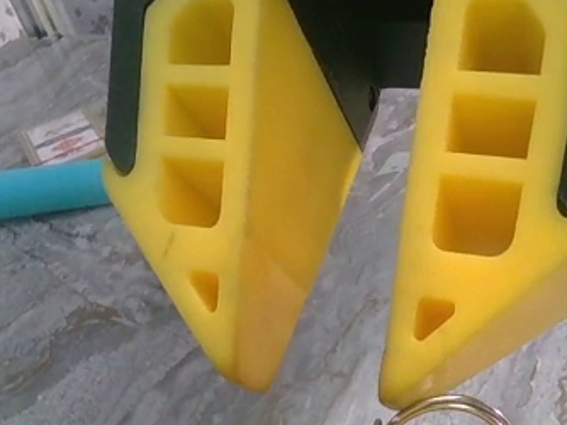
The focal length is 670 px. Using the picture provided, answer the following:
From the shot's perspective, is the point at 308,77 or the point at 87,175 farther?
the point at 87,175

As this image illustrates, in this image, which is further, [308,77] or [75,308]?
[75,308]

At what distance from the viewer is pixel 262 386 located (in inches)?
4.14

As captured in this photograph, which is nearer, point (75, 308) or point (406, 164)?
point (75, 308)

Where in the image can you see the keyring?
[450, 403]

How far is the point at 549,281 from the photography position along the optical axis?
0.082m

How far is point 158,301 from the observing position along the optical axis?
400 millimetres

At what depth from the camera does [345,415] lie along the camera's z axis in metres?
0.308

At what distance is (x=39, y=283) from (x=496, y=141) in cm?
39.8

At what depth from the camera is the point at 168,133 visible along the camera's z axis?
0.342 ft

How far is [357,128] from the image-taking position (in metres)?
0.142

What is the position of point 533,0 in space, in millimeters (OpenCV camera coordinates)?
(32, -27, 83)

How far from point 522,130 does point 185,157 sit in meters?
0.048

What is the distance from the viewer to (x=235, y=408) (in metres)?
0.325

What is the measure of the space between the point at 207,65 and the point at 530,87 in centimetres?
5.2

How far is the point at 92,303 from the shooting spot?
1.349 ft

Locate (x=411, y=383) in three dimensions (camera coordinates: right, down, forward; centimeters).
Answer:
(1.7, 2.3, 8.6)

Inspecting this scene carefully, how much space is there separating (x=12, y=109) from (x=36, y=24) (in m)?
0.266
